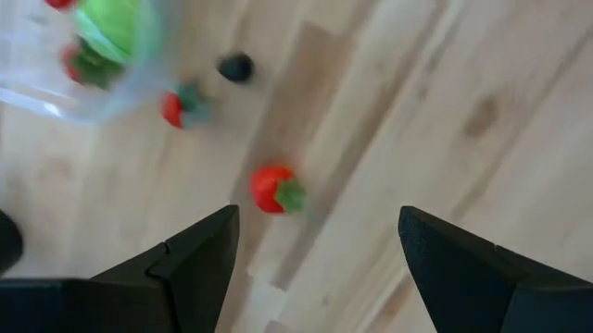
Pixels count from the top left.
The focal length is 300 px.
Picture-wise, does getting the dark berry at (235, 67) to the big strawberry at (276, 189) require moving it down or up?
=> Down.
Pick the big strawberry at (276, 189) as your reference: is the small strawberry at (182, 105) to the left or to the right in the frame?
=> Left.
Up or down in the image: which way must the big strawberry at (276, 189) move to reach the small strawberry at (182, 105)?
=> Up.
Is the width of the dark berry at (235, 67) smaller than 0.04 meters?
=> Yes.
